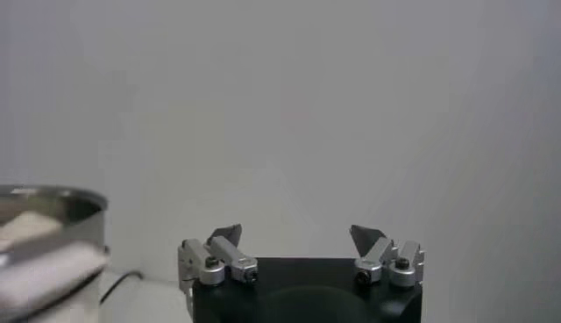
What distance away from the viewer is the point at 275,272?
0.155 m

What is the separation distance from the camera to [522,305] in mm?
483

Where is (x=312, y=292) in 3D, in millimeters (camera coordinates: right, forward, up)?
(13, 136, -60)

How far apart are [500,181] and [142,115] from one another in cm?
65.4

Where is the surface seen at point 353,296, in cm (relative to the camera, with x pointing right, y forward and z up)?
(3.3, 13.5, -6.1)

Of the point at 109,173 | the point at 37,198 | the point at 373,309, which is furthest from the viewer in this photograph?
the point at 109,173

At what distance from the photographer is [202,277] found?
0.466 feet

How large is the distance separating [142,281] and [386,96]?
0.610 metres

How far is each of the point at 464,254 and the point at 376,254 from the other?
0.428 metres

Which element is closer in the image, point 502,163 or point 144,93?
point 502,163

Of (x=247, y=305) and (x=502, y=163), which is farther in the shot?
(x=502, y=163)

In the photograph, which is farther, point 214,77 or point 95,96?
point 95,96

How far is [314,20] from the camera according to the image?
490mm

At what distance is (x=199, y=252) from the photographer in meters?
0.160

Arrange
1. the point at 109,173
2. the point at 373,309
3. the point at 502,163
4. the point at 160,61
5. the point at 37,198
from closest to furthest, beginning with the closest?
the point at 373,309 → the point at 37,198 → the point at 502,163 → the point at 160,61 → the point at 109,173

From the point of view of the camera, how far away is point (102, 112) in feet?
1.959

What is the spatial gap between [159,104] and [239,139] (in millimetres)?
180

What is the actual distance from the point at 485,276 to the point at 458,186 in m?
0.161

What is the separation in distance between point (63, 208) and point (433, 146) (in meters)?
0.565

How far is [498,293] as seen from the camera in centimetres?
48.8

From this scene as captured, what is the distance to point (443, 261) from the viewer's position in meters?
0.497

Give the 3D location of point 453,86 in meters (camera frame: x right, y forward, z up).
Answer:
(0.273, 0.463, 0.126)

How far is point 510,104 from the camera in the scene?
1.483 ft
